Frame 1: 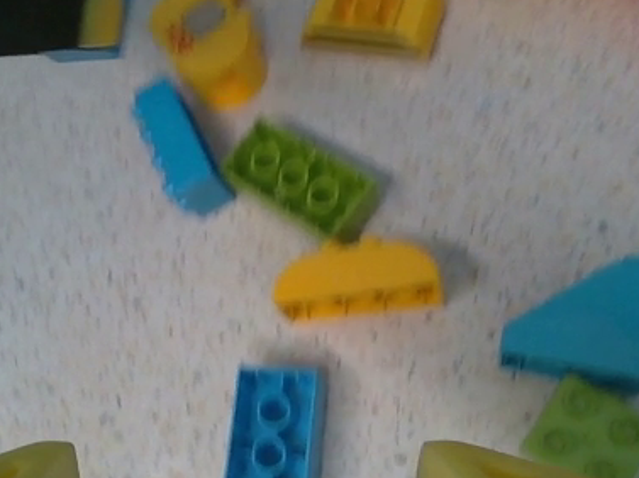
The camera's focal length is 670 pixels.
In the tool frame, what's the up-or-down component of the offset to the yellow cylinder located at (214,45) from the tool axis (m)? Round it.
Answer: up by 0.01 metres
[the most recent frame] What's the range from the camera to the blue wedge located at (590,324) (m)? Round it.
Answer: roughly 0.22 metres
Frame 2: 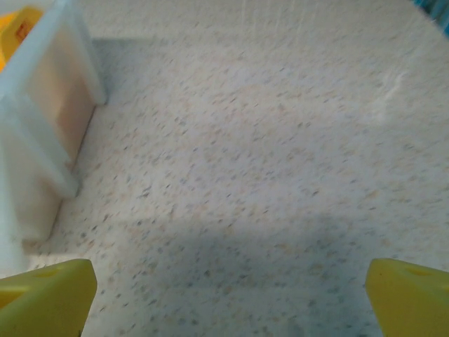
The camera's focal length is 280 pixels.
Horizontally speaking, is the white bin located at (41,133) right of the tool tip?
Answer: no
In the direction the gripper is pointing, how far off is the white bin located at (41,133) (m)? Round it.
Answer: roughly 0.06 metres
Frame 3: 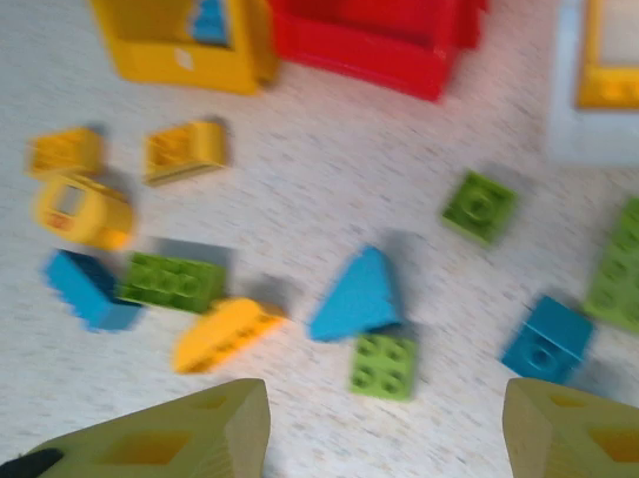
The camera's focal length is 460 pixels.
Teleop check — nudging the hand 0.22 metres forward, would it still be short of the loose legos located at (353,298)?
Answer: no
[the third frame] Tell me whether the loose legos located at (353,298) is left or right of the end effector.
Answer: left
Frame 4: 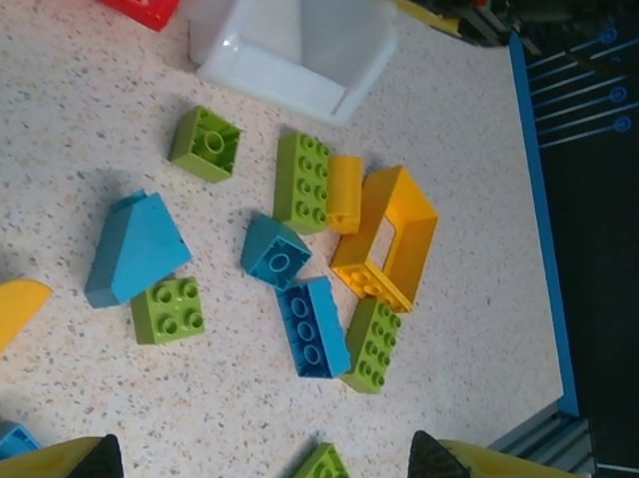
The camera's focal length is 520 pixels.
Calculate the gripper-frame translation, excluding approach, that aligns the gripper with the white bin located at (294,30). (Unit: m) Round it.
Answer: right by 0.02 metres and up by 0.06 metres
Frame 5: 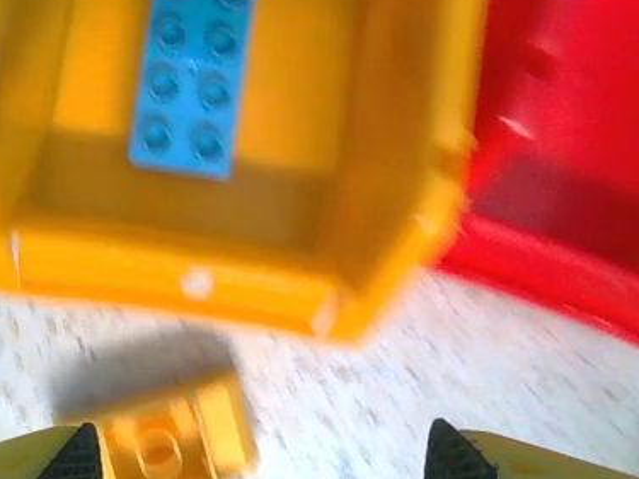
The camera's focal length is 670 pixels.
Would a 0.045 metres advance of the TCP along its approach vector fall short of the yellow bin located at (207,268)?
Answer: yes
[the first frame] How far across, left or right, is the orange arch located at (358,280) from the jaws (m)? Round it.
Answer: right by 0.04 metres
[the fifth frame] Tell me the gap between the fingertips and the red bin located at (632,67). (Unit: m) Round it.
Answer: roughly 0.23 metres
